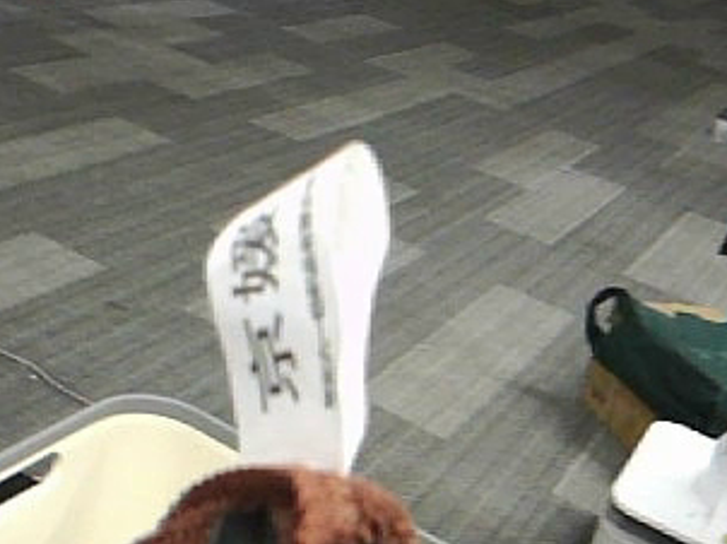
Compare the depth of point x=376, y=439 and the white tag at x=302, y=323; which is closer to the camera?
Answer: the white tag at x=302, y=323
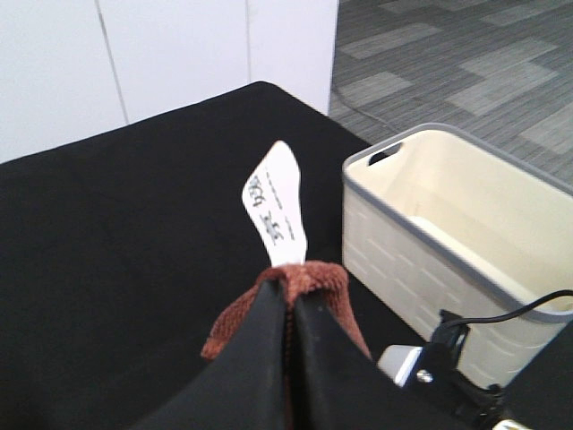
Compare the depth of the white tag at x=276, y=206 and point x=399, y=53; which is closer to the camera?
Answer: the white tag at x=276, y=206
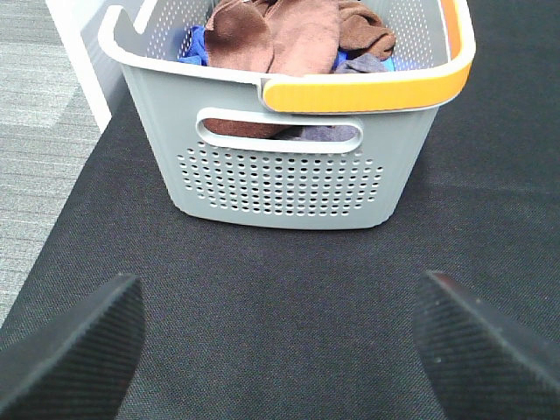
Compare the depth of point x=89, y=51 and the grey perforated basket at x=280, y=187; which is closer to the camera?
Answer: the grey perforated basket at x=280, y=187
